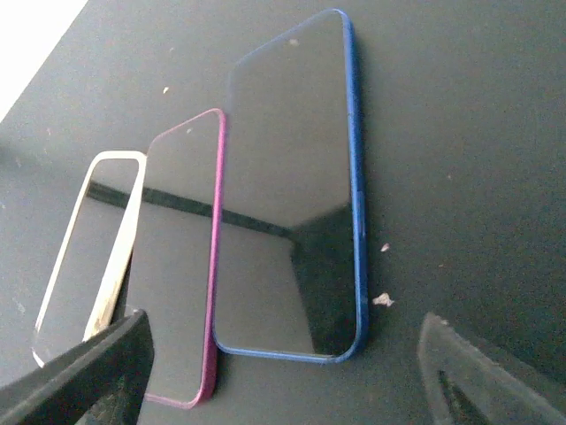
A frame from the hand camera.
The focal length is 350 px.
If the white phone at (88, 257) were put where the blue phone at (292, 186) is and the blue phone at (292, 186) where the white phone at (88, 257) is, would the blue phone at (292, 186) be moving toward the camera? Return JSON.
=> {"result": "no"}
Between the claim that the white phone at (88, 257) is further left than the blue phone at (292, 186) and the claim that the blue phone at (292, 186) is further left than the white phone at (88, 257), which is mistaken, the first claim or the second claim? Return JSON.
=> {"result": "the second claim"}
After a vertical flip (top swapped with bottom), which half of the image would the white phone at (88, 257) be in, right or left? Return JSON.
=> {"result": "left"}
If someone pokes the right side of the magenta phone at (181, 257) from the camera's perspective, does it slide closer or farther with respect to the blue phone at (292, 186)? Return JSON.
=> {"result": "farther"}
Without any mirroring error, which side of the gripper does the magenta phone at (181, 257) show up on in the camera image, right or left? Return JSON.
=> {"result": "left"}
